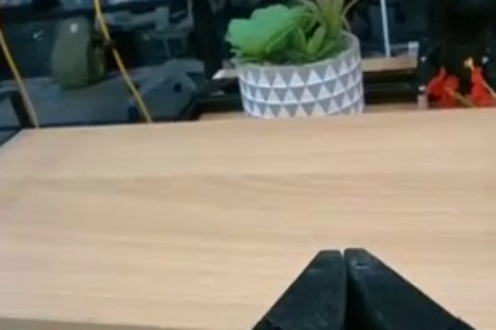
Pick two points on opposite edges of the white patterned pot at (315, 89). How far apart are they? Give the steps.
Real size ≈ 12.8 cm
Edge pixels: (239, 86), (363, 73)
Size in pixels = √((363 − 239)² + (86 − 73)²) = 125 px
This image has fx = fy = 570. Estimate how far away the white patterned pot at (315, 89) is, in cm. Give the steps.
Distance = focal length × real size ÷ size in pixels = 570 × 12.8 ÷ 125 = 58.4 cm
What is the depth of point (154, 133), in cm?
40.0
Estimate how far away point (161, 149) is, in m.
0.376
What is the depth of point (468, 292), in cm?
22.2
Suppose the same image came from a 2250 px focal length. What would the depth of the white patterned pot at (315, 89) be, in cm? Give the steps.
Distance = focal length × real size ÷ size in pixels = 2250 × 12.8 ÷ 125 = 230.4 cm
